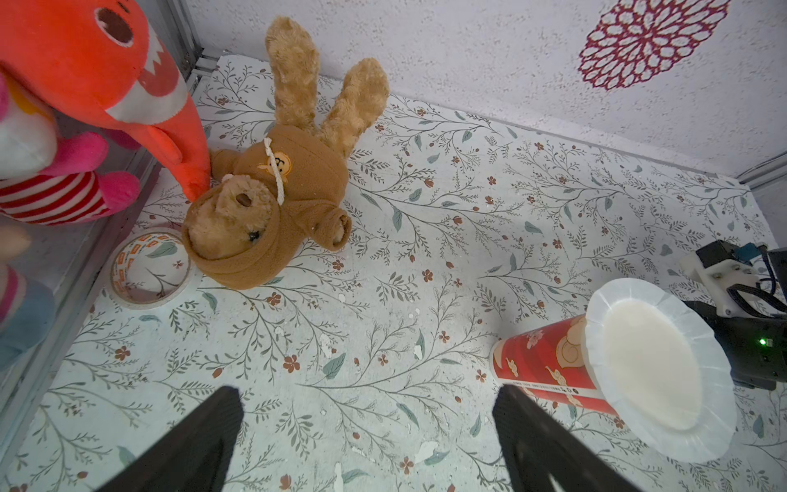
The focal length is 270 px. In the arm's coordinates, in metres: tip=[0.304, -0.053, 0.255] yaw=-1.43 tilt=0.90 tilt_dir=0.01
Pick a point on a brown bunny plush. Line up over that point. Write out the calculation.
Brown bunny plush: at (274, 202)
Going straight down, the gripper lands at: (341, 382)
Error right in the image ≈ -0.080 m
Error up in the image ≈ 0.162 m
Image right, in the arm's axes = (cos(yaw), sin(yaw)) = (cos(-1.43), sin(-1.43)) = (0.140, -0.990)
Image up, in the arm's axes = (-sin(yaw), cos(yaw)) = (0.990, 0.140)
Move = error right · image right + error up · image up = -0.080 · (0.140, -0.990) + 0.162 · (0.990, 0.140) = (0.149, 0.102) m
New position = tip + move = (0.304, -0.053) + (0.149, 0.102) = (0.453, 0.049) m
Length of the move = √(0.149² + 0.102²) = 0.181 m
Already lined up (within 0.02 m)? 0.181 ≥ 0.02, so no
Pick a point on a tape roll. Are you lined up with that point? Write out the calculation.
Tape roll: at (154, 277)
Going straight down, the gripper lands at: (341, 382)
Error right in the image ≈ -0.223 m
Error up in the image ≈ 0.106 m
Image right, in the arm's axes = (cos(yaw), sin(yaw)) = (cos(-1.43), sin(-1.43)) = (0.140, -0.990)
Image up, in the arm's axes = (-sin(yaw), cos(yaw)) = (0.990, 0.140)
Move = error right · image right + error up · image up = -0.223 · (0.140, -0.990) + 0.106 · (0.990, 0.140) = (0.074, 0.236) m
New position = tip + move = (0.304, -0.053) + (0.074, 0.236) = (0.378, 0.183) m
Length of the move = √(0.074² + 0.236²) = 0.247 m
Lined up (within 0.02 m)? 0.247 ≥ 0.02, so no
